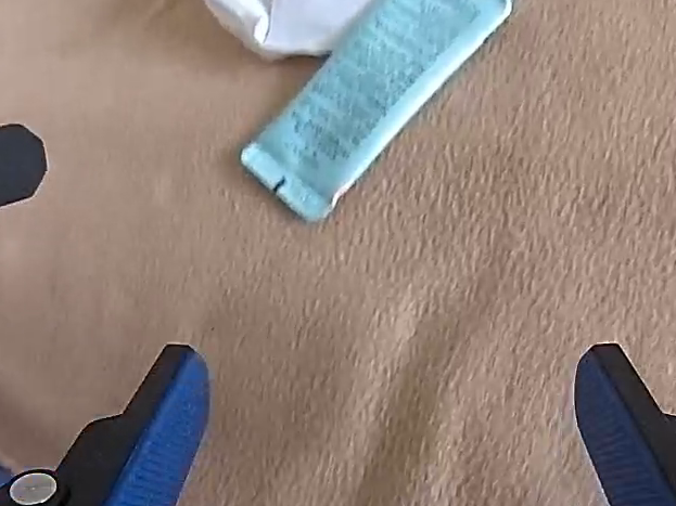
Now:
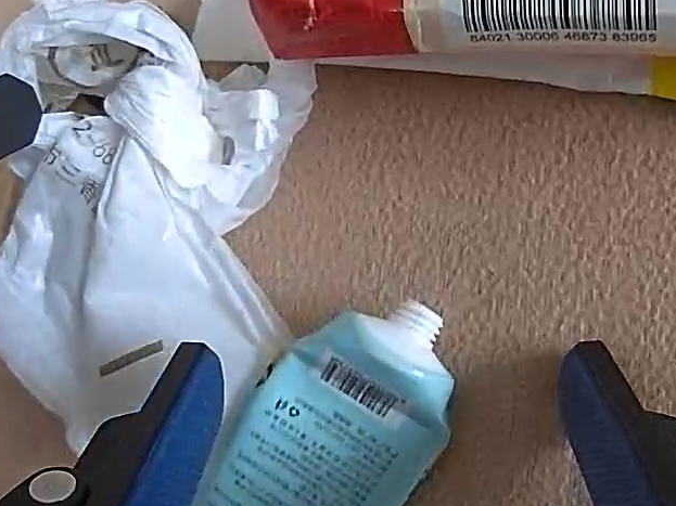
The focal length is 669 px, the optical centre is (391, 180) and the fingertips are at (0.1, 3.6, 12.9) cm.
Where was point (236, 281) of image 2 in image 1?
out of view
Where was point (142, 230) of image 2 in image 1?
out of view
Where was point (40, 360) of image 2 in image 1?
out of view
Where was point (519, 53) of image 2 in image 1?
out of view
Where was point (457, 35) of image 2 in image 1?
out of view
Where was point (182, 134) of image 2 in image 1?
out of view
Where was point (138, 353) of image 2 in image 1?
out of view
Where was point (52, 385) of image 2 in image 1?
[238, 2]
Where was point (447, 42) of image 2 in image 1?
out of view
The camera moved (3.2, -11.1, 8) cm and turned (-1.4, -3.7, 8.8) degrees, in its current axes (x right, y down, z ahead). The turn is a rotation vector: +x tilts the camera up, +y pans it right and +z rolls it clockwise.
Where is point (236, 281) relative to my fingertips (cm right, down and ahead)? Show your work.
Match in image 1: out of view, so can't triangulate
Estimated depth: about 13.7 cm
Right of the camera = (x - centre x) * depth / focal length = (236 - 391) * 13.7 / 669 = -3.2 cm
Down from the camera = (y - centre y) * depth / focal length = (281 - 180) * 13.7 / 669 = 2.1 cm
Offset = (right, down, depth) - fingertips = (-3.2, 2.1, 13.7) - (0.1, 3.6, 12.9) = (-3.3, -1.5, 0.8) cm
Between the fingers? maybe
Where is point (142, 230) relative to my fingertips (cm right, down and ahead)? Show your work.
Match in image 1: out of view, so can't triangulate
Estimated depth: about 13.9 cm
Right of the camera: about -5.4 cm
Down from the camera: about 1.1 cm
Offset = (right, down, depth) - fingertips = (-5.4, 1.1, 13.9) - (0.1, 3.6, 12.9) = (-5.5, -2.5, 1.0) cm
Between the fingers? no
